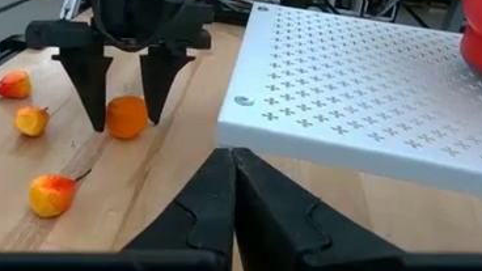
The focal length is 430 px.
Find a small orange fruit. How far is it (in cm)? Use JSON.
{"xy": [50, 187], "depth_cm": 30.4}
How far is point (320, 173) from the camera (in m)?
0.392
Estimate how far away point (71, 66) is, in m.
0.357
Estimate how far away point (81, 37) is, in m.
0.328
